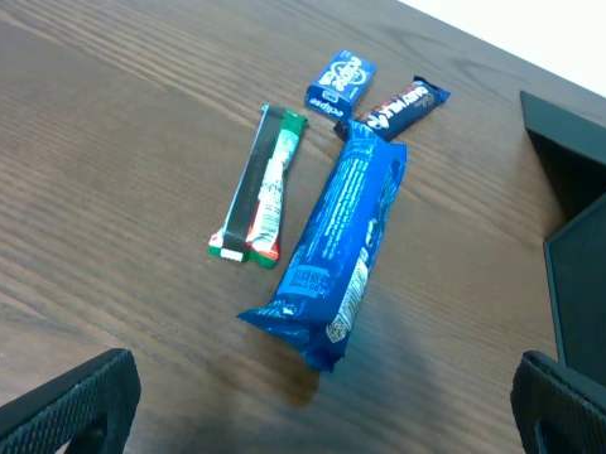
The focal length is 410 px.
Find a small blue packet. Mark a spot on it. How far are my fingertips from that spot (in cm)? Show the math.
Where the fingertips would meet: pixel (318, 373), depth ≈ 9.5 cm
Small blue packet: pixel (337, 87), depth ≈ 33.4 cm
Ahead = object depth - fingertip depth = 33.4 - 9.5 = 23.9 cm
Right of the fingertips ≈ 1.3 cm
Down from the fingertips ≈ -14.8 cm
Distance = sqrt(ahead^2 + right^2 + down^2) = sqrt(23.9^2 + 1.3^2 + (-14.8)^2) = 28.1 cm
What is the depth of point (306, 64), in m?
0.381
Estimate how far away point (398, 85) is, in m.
0.409
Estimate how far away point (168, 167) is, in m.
0.264
